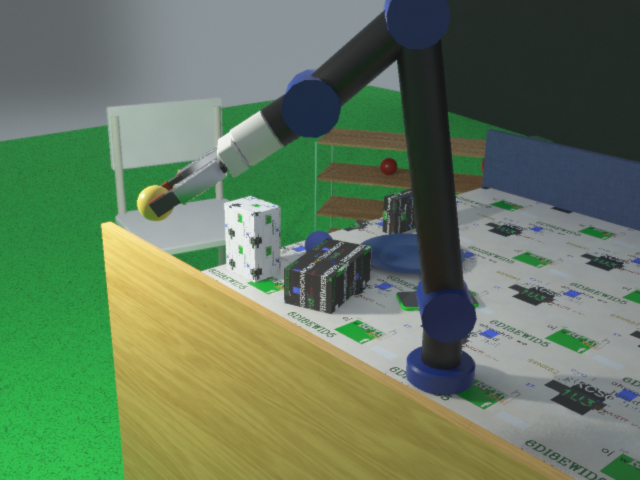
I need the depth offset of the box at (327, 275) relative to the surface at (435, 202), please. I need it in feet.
1.1 ft
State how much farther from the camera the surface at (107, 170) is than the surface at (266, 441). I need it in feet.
12.4 ft
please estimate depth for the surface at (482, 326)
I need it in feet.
4.9 ft
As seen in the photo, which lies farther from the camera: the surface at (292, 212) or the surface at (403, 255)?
the surface at (292, 212)
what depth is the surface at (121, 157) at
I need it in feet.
9.2 ft
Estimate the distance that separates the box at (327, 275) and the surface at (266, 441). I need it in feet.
1.2 ft
